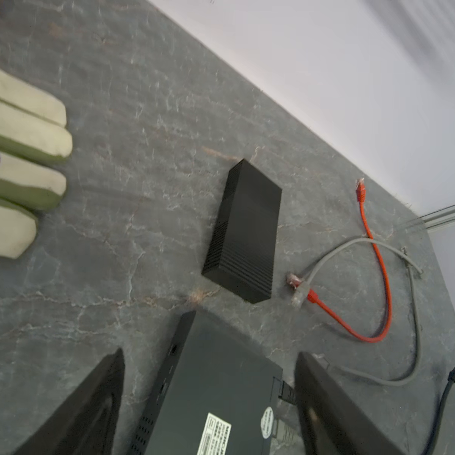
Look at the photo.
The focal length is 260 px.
**What translation, sideways and vertical only, points the jaws at the switch @ <213, 394>? Round it.**
1 cm right, 10 cm down

**Teleop check — nudging the hand 2.6 cm forward, would it still be short of the switch @ <213, 394>?**
yes

